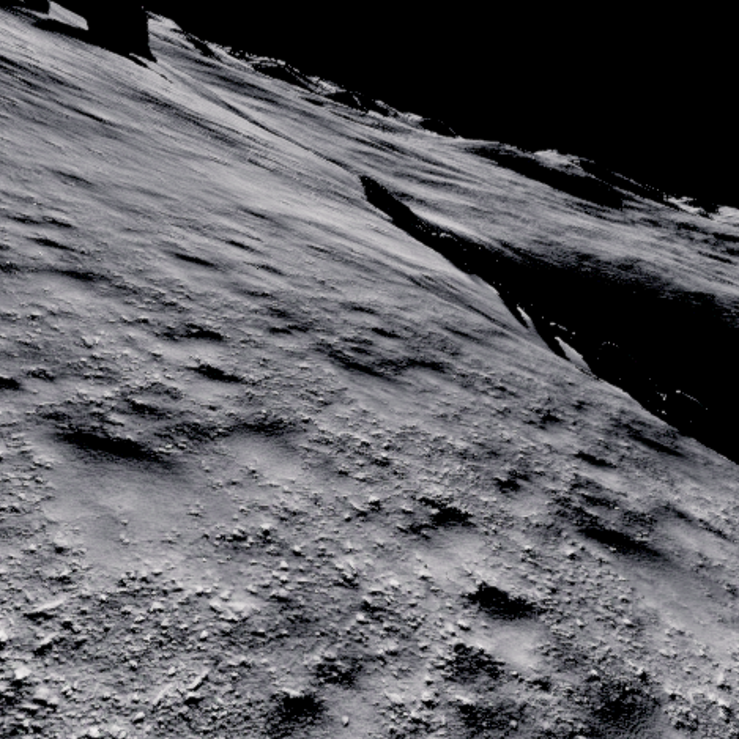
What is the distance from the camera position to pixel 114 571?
11.2 feet

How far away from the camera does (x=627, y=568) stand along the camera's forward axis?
5.86 metres

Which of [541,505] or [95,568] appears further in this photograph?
[541,505]

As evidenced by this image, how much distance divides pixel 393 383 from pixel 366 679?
4.86 meters

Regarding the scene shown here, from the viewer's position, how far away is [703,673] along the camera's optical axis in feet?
15.8

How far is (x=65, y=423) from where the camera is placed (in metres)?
4.50

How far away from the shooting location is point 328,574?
4.14 meters

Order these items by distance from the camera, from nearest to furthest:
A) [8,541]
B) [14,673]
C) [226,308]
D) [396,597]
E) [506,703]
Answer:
1. [14,673]
2. [8,541]
3. [506,703]
4. [396,597]
5. [226,308]

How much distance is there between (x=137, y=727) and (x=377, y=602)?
2.01m

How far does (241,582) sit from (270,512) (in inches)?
32.9

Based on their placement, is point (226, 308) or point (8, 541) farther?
point (226, 308)

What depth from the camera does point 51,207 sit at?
921cm

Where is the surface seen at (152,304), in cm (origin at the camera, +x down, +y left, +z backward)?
(-94, 322, -724)

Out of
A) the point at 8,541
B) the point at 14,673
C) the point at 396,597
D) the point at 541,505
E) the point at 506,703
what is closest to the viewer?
the point at 14,673

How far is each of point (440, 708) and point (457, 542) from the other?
1.82 metres

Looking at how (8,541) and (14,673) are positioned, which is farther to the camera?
(8,541)

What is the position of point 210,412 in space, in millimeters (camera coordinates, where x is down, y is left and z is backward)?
(487, 1804, -5499)

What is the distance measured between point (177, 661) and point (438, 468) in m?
3.87

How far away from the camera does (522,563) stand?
524 cm

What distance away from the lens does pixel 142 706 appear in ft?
8.95

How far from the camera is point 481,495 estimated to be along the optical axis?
6.05 metres

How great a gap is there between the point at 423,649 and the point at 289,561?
1264 mm

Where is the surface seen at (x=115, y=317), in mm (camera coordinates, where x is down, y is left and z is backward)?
(-690, 3424, -6545)
